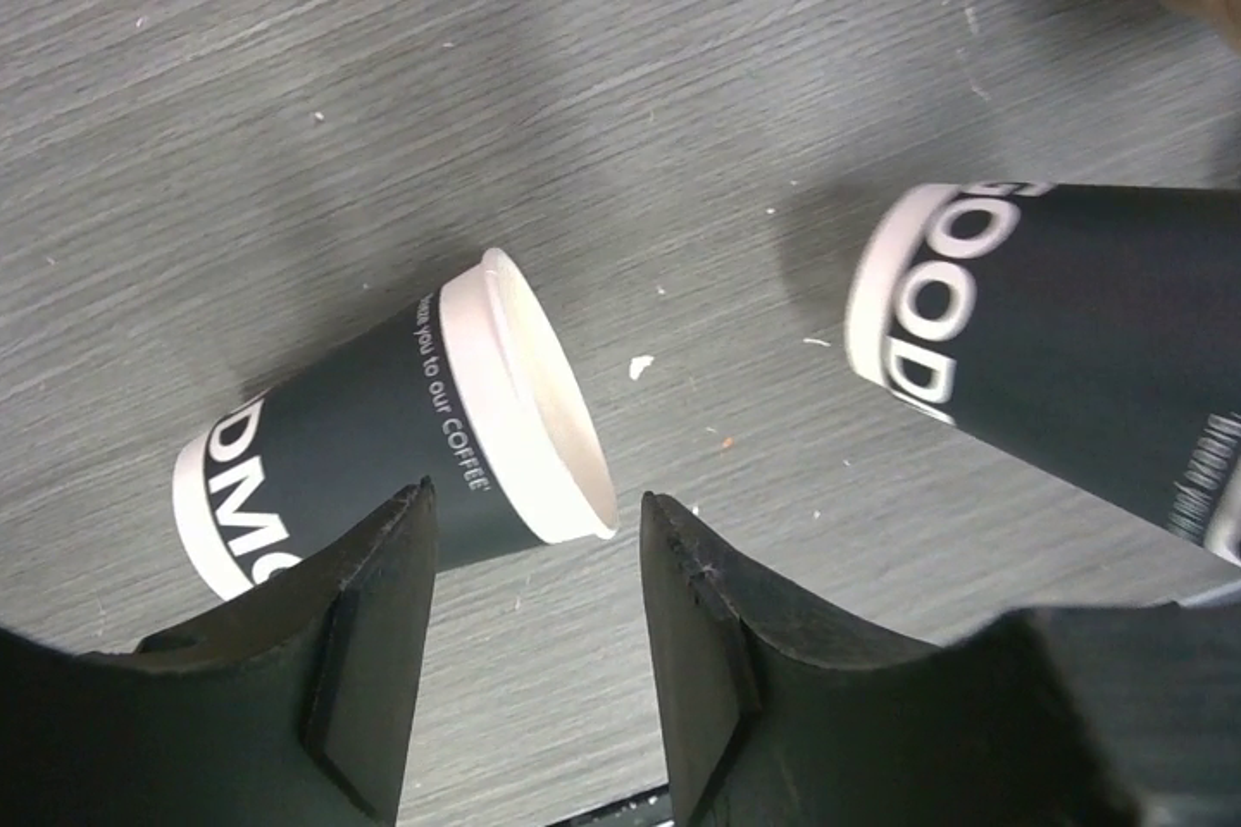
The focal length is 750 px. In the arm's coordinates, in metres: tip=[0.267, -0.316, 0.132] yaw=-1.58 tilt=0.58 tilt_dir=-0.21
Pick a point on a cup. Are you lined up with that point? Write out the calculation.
Cup: pixel (443, 400)
Going straight down, the gripper lands at: (521, 457)
Error right in the picture: about -0.017 m
Error up in the picture: about 0.012 m
Picture right, in the arm's axes = (cos(yaw), sin(yaw)) = (cos(-1.58), sin(-1.58)) = (-0.009, -1.000)
Picture up, in the arm's axes = (-sin(yaw), cos(yaw)) = (1.000, -0.009)
Move = error right * picture right + error up * picture up = -0.017 * (-0.009, -1.000) + 0.012 * (1.000, -0.009) = (0.012, 0.017) m
New position = tip + move = (0.267, -0.316) + (0.012, 0.017) = (0.279, -0.299) m
Length of the move = sqrt(0.012^2 + 0.017^2) = 0.021 m
Lined up (within 0.02 m)? 0.021 >= 0.02, so no
